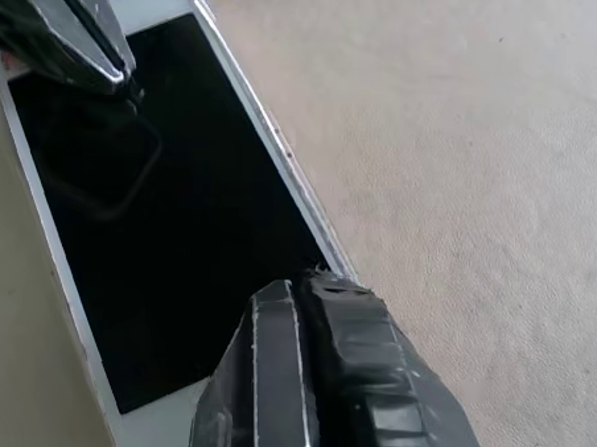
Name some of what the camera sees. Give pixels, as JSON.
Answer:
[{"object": "phone", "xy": [213, 230]}]

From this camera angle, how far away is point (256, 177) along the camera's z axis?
0.405 ft

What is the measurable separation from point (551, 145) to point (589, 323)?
0.050 meters

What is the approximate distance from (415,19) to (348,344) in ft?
0.415

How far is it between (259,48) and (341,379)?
0.113m

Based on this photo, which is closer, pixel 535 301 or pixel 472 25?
pixel 535 301

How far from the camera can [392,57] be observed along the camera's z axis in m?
0.156

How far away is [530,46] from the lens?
163mm

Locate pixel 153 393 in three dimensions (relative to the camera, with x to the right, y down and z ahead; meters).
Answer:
(-0.028, 0.033, 0.098)

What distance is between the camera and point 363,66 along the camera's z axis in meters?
0.153

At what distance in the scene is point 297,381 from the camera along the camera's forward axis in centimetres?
6.2

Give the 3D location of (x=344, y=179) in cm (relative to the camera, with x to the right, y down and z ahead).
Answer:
(1.1, -1.1, 13.4)

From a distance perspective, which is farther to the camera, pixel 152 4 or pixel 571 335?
pixel 152 4

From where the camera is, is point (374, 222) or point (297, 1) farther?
point (297, 1)

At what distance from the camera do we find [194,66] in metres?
0.137

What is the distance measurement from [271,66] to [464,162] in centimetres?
5.8

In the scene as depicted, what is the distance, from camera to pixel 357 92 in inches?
5.83

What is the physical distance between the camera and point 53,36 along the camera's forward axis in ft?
0.356
